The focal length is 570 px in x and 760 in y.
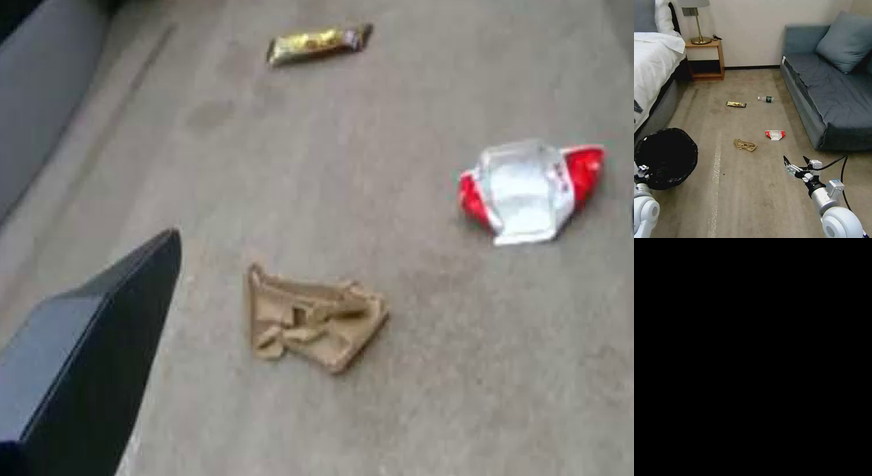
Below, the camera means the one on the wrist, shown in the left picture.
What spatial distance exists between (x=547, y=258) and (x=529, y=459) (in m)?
0.17

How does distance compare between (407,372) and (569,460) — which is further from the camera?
(407,372)

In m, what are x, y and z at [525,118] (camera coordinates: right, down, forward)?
(0.270, -0.115, 0.710)

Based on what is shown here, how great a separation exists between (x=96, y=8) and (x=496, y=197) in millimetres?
1299

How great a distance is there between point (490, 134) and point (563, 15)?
9.22 inches

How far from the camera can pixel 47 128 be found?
124.0 cm

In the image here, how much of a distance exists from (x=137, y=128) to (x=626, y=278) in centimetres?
92.3

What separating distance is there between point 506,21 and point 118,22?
47.51 inches

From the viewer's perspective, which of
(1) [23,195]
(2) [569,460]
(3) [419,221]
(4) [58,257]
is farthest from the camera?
(1) [23,195]

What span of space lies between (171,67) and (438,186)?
0.79 m

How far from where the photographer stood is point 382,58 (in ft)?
3.12

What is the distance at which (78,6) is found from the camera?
143.5 cm

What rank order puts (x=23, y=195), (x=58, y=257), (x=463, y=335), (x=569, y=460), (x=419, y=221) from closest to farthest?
(x=569, y=460) < (x=463, y=335) < (x=419, y=221) < (x=58, y=257) < (x=23, y=195)

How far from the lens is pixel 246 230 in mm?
800

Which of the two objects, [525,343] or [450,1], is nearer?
[525,343]

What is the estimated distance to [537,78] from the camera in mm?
753

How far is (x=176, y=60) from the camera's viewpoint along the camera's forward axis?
1.31 metres

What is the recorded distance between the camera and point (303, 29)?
115.1 centimetres

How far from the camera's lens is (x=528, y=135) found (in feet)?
2.26

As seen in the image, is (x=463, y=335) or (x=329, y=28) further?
(x=329, y=28)

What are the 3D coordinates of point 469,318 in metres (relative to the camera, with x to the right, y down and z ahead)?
(0.152, 0.059, 0.562)

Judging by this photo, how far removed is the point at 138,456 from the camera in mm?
633

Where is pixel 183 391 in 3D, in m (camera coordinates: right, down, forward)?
(-0.146, 0.126, 0.663)
